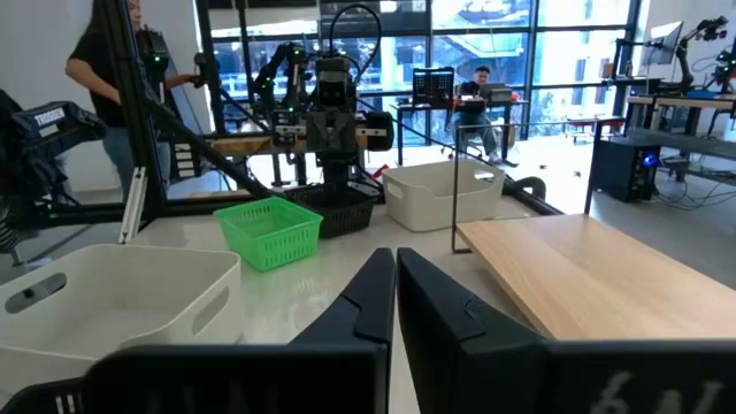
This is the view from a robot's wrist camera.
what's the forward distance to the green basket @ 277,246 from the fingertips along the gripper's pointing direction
Still 14.6 in.

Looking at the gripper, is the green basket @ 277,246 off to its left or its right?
I'd say left.

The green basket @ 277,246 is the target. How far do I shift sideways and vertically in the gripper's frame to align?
Move the gripper 5.3 in left and 6.9 in down.

